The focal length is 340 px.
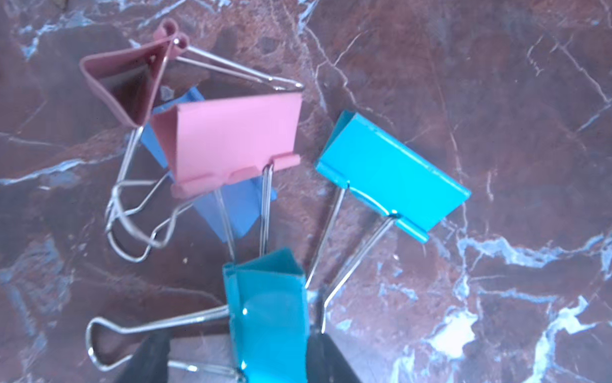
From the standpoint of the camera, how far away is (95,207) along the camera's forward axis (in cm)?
11.6

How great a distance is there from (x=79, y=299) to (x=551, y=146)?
8.04 inches

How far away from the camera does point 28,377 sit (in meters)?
0.111

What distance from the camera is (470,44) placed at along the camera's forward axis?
0.525ft

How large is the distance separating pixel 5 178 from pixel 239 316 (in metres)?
0.099

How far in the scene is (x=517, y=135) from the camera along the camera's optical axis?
0.546ft

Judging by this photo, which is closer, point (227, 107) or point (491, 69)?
point (227, 107)

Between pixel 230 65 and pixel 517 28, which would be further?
pixel 517 28

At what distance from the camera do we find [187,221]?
12.6 centimetres

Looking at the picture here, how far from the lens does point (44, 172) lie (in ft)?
0.361

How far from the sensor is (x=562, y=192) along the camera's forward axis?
17.3 centimetres

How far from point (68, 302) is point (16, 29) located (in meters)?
0.100

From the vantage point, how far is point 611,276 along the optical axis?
0.179 meters

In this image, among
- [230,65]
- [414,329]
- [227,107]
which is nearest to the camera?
[227,107]

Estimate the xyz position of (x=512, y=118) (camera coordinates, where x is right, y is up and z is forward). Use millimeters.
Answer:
(86, 31, 166)

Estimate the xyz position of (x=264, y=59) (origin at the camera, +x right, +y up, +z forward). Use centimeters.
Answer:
(-1.8, 5.1, 13.4)

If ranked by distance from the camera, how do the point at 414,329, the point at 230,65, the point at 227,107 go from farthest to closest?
the point at 414,329, the point at 230,65, the point at 227,107

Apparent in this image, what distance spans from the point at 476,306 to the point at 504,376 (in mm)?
29

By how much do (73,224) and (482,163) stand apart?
16.8 centimetres

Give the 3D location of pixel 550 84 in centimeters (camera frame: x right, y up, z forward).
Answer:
(10.4, 4.5, 17.1)

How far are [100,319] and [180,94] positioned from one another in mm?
86

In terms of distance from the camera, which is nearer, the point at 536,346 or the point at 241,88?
the point at 241,88

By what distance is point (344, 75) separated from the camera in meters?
0.144
